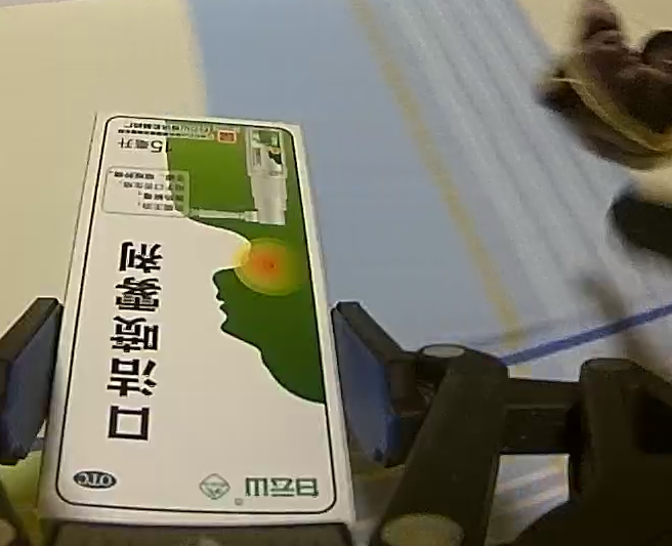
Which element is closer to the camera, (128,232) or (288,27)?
(128,232)

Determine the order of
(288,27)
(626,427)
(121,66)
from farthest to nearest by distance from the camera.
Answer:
(288,27), (121,66), (626,427)

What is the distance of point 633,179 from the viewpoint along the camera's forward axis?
0.863ft

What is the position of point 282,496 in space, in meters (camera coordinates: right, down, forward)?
(-0.007, 0.035, 0.116)

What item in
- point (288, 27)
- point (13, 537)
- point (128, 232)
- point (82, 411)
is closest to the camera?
point (13, 537)

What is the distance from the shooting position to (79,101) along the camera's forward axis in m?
0.236

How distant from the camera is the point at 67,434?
0.381 feet

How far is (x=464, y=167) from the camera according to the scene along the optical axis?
0.251 m

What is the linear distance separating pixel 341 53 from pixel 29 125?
0.116 m

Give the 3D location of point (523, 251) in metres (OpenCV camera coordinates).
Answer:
(0.059, -0.005, 0.235)

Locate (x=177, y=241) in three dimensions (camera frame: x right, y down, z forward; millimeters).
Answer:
(-31, -6, 149)

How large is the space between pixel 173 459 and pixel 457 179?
0.514ft

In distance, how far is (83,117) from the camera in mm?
232

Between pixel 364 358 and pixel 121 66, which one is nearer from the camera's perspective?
pixel 364 358

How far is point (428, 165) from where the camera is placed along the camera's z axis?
0.249 metres

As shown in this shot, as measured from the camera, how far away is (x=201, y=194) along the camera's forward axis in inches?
6.24

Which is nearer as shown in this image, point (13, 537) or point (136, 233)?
point (13, 537)

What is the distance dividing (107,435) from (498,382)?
61mm

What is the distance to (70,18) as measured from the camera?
259 mm

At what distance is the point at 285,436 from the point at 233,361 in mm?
17

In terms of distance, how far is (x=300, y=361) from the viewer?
135mm

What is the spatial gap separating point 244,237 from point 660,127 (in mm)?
169

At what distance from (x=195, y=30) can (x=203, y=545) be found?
0.235 meters
